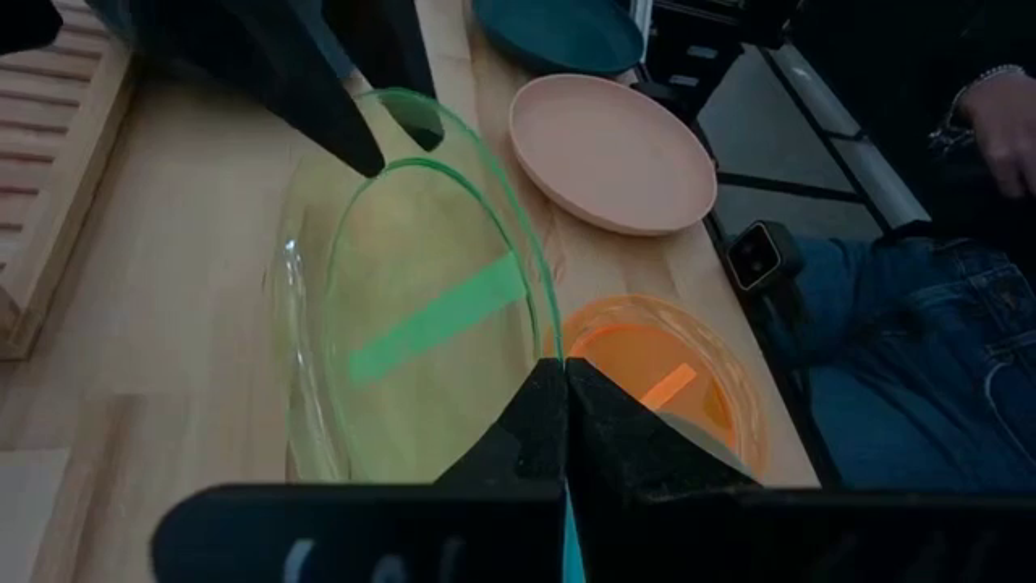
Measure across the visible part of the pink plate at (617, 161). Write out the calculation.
Real size ~ 19.6 cm
Edge pixels: (512, 107), (711, 206)
Apparent size = sqrt((711 - 512)**2 + (206 - 107)**2) = 222 px
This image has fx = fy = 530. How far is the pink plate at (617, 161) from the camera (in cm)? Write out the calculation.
Distance = focal length * real size / apparent size = 530 * 19.6 / 222 = 46.8 cm
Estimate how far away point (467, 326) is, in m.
0.15
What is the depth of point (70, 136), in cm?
31.7
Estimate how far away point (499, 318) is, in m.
0.15
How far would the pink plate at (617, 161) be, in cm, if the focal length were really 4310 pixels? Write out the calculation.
Distance = focal length * real size / apparent size = 4310 * 19.6 / 222 = 380.5 cm
